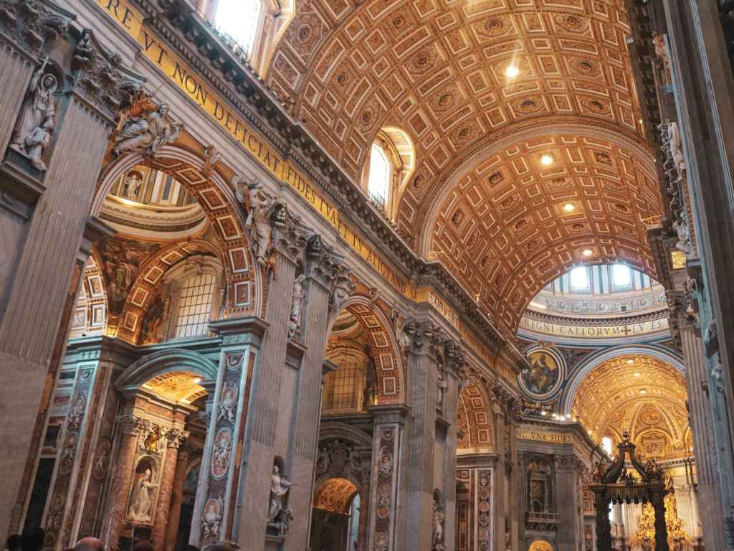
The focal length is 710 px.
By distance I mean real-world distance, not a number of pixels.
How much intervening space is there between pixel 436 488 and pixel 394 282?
17.2ft

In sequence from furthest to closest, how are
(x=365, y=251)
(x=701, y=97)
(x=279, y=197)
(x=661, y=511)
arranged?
1. (x=661, y=511)
2. (x=365, y=251)
3. (x=279, y=197)
4. (x=701, y=97)

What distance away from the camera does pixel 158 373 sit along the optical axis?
14.0 m

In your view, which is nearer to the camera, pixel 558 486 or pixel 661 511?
pixel 661 511

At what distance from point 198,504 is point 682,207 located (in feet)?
28.9

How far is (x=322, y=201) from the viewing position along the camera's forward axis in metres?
14.6

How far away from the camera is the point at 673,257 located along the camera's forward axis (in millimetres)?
15797

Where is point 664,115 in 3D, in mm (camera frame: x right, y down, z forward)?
(4535, -2434, 10812)

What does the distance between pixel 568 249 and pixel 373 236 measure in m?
11.1

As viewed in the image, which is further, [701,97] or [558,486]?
[558,486]

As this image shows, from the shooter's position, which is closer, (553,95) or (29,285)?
(29,285)

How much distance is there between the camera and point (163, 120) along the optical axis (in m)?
10.3

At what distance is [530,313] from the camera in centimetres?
3656

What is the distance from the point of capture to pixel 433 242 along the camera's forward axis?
1969cm

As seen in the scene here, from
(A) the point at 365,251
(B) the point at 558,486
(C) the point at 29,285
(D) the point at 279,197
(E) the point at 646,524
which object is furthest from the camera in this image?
(E) the point at 646,524

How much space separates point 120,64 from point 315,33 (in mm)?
5880

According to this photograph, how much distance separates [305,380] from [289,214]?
308cm

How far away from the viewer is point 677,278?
15.5 metres

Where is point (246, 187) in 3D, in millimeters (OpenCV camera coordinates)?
(-2045, -1487, 11992)

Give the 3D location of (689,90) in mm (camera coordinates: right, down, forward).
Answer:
(2683, -1537, 5898)

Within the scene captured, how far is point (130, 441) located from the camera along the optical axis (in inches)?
559

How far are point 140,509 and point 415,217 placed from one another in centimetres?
994

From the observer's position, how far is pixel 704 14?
552cm
